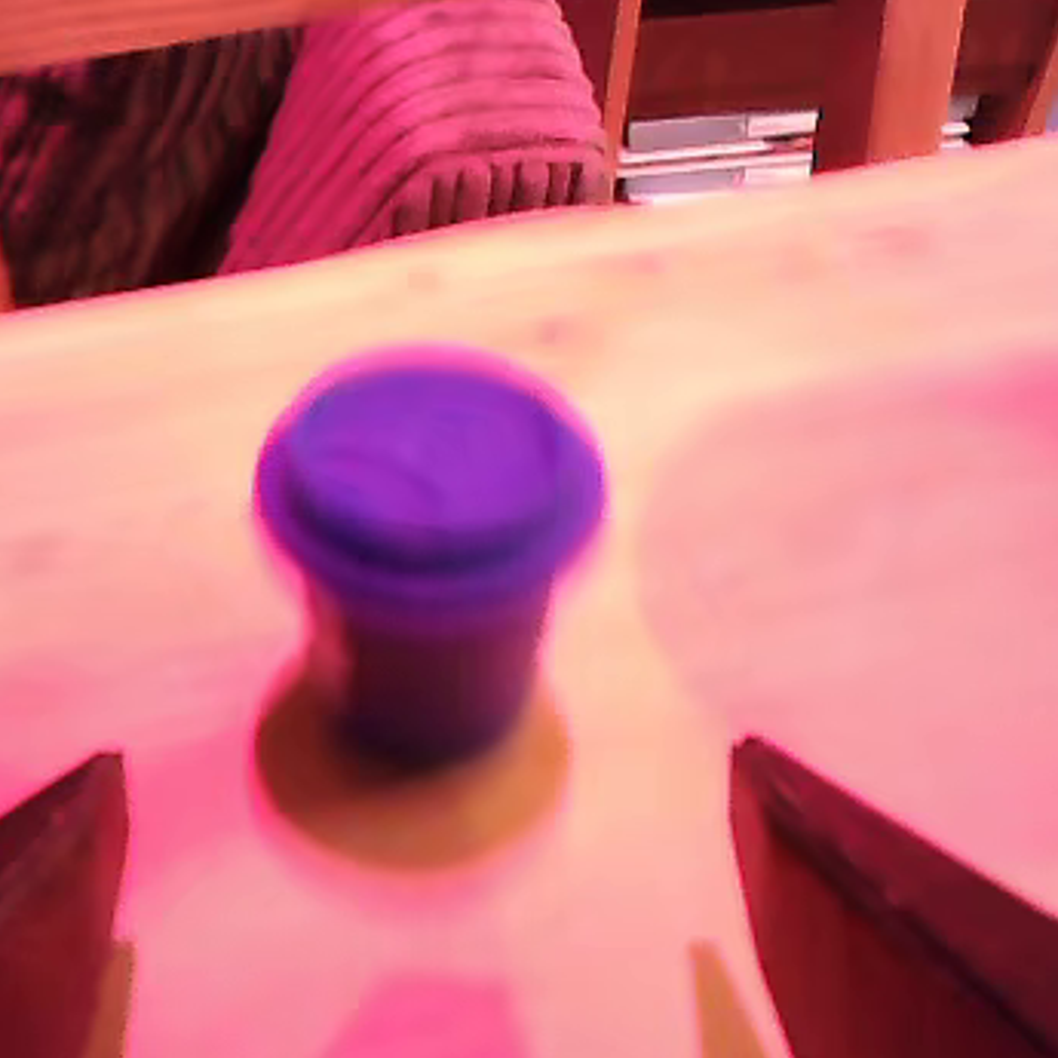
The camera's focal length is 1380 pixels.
Query: Quick one: is the cup near (430, 486) under 50 millimeters wide?
Result: yep
Query: What's the camera depth reading for the cup near (430, 486)? Tell me briefly.
Result: Its depth is about 131 millimeters.
